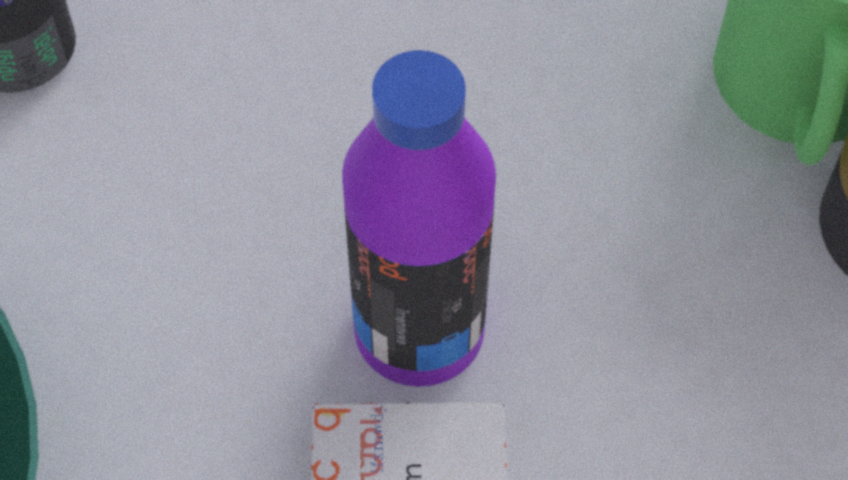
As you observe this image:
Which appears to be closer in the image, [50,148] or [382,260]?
[382,260]

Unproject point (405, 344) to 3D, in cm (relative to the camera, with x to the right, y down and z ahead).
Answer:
(-0.7, 4.0, 62.6)

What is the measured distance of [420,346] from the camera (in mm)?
627

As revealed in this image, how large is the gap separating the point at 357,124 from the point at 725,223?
164 mm

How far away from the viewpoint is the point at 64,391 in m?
0.658

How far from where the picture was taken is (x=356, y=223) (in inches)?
22.33

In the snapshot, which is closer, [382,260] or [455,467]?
[382,260]

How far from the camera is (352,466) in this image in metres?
0.617

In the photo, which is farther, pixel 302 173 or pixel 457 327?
pixel 302 173

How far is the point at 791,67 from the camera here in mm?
673

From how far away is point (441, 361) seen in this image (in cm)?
64.2

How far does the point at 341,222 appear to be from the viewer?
0.697 m

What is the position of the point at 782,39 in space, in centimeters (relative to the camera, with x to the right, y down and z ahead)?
(14.4, -8.1, 66.3)

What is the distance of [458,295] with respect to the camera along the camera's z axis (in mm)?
599

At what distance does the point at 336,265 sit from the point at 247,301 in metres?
0.040

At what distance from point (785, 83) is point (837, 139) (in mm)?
48

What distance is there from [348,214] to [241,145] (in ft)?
0.511

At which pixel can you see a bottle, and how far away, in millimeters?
(419,224), 551 millimeters
